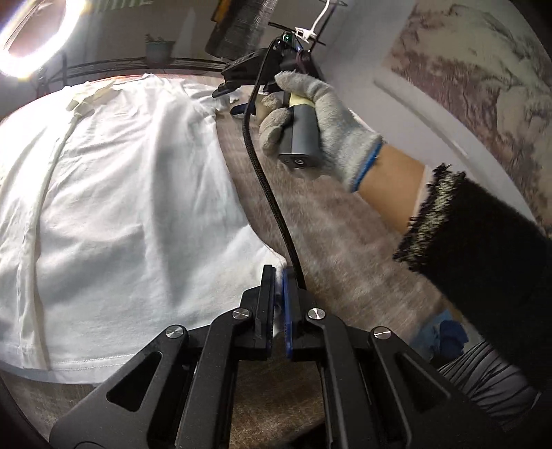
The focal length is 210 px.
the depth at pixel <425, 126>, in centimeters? 83.1 cm or so.
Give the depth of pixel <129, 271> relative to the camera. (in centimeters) Depth: 11.6 cm.
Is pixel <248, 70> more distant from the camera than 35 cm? no
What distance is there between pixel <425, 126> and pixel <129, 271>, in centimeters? Looks like 124.3 cm.
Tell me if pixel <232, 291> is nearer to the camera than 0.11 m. no
